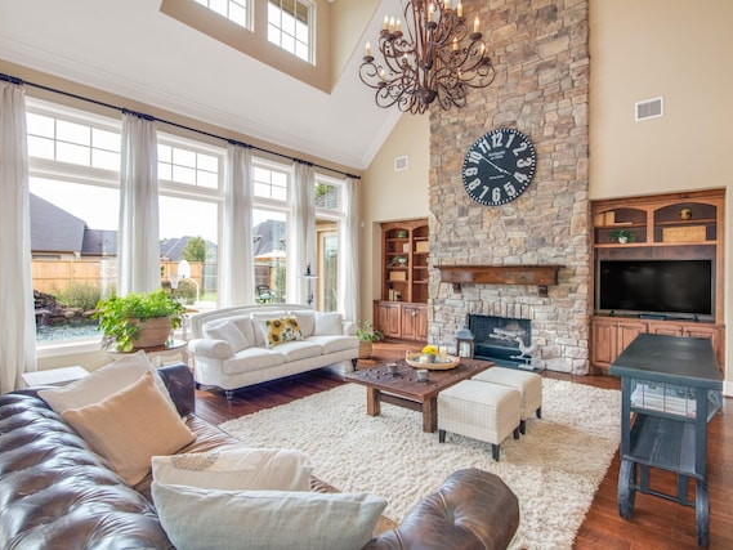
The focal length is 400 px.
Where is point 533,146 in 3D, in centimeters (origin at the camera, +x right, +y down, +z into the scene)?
(238, -183, 556)

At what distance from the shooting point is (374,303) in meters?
8.03

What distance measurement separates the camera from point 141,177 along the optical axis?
4766 mm

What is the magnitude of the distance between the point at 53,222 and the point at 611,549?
5.56 metres

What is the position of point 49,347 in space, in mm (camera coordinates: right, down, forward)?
(-3334, 760, 4347)

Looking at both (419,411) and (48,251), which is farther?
(48,251)

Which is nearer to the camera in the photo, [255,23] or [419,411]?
[419,411]

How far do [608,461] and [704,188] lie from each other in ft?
11.8

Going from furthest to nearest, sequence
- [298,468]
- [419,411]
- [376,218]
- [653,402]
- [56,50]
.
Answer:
[376,218] > [56,50] > [419,411] > [653,402] > [298,468]

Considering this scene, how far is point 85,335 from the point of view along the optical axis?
4649 millimetres

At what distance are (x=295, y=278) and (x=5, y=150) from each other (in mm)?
3775

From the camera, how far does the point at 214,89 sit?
5322 millimetres

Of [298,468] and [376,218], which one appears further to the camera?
[376,218]

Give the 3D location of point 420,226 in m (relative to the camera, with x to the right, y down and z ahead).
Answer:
(1.04, -0.93, 7.52)

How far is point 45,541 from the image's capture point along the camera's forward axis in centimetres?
94

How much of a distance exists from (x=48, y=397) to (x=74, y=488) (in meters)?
0.99

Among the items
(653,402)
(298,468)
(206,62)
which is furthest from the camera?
(206,62)

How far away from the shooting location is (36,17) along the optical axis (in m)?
3.93

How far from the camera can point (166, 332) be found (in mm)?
3946

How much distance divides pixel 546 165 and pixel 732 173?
6.55ft

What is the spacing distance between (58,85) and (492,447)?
5443 mm

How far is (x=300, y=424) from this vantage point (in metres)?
3.54

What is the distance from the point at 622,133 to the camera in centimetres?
493
